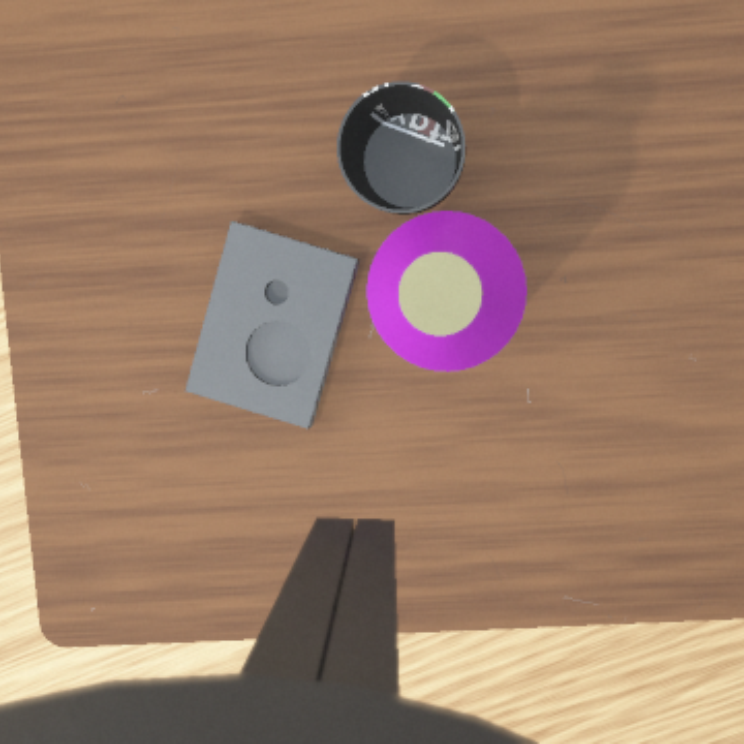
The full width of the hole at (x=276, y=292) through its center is 13 mm.
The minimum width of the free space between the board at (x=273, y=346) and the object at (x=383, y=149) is 30 mm.
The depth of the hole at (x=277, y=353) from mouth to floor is 5 mm.
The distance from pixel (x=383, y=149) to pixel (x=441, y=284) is 178 mm.
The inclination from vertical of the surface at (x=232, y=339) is 90 degrees.
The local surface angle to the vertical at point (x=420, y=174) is 90 degrees.
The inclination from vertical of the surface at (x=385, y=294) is 32 degrees.
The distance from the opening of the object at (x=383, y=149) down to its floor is 51 mm.
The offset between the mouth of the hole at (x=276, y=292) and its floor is 6 mm.
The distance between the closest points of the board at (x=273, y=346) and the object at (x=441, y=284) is 20 mm.
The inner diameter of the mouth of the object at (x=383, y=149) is 58 mm.
